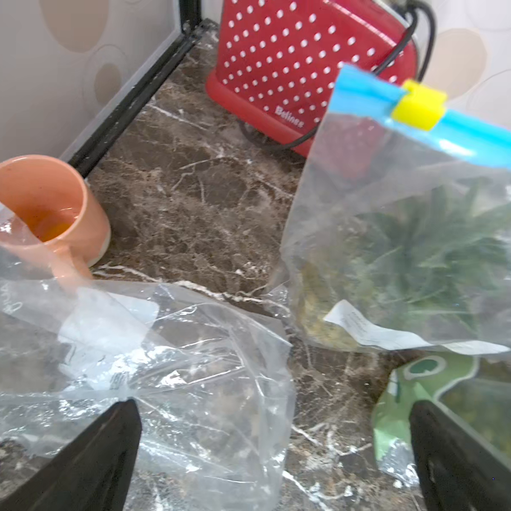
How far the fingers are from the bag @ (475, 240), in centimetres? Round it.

12

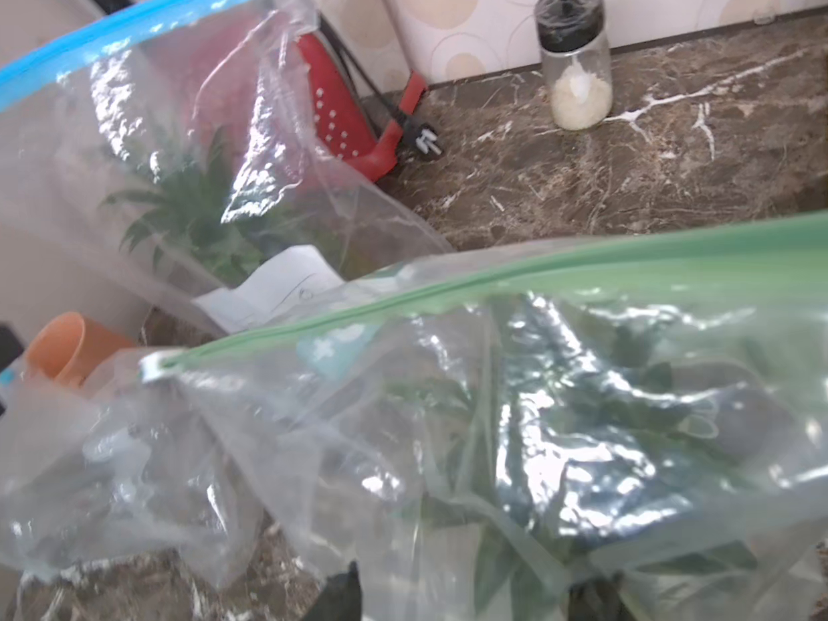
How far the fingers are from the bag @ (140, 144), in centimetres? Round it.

27

